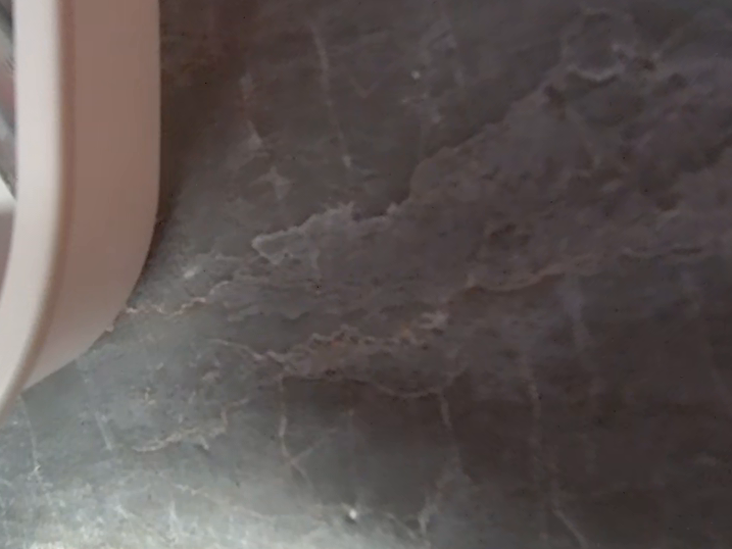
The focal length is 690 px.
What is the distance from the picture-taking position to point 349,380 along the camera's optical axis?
13.7cm

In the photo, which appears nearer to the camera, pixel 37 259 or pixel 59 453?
pixel 37 259

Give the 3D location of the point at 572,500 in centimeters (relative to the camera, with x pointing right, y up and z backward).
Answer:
(3.4, -3.7, -13.6)

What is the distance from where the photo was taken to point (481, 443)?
0.136 m

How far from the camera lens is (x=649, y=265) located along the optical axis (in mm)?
132

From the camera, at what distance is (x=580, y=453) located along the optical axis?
0.135 meters

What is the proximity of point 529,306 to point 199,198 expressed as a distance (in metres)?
0.064

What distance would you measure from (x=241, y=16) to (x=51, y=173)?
2.81 inches

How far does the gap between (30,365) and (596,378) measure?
0.097 m

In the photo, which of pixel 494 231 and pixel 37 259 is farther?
pixel 494 231

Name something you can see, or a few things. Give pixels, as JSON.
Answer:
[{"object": "storage box", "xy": [106, 15]}]

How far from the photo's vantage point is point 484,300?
0.441 feet

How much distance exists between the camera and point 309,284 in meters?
0.137

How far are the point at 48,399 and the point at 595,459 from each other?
109 mm

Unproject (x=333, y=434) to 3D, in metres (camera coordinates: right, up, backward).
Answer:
(-0.007, -0.029, -0.138)

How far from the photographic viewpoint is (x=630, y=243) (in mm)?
132

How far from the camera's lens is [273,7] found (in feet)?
0.440

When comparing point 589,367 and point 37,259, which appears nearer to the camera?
point 37,259
